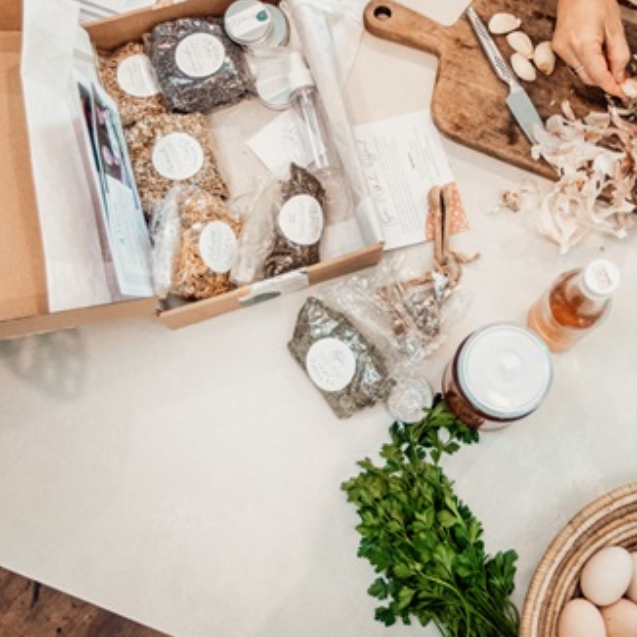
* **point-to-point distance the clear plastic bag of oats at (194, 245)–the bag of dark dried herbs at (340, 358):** 178 millimeters
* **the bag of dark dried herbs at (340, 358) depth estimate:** 989 millimeters
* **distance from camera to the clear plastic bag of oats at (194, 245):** 979 millimeters
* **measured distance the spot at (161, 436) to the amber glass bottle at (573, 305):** 422 millimeters
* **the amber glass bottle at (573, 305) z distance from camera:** 955 millimeters
